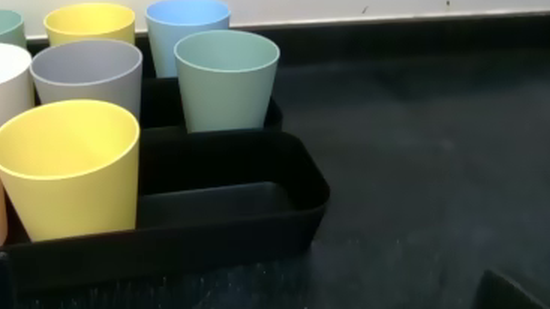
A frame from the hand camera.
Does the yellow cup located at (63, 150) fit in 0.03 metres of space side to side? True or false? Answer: false
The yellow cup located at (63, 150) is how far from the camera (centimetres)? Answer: Looks like 29.5 centimetres.
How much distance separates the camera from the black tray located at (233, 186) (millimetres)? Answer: 356 millimetres, roughly.
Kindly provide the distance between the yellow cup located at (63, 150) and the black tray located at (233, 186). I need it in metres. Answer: About 0.125 metres apart.
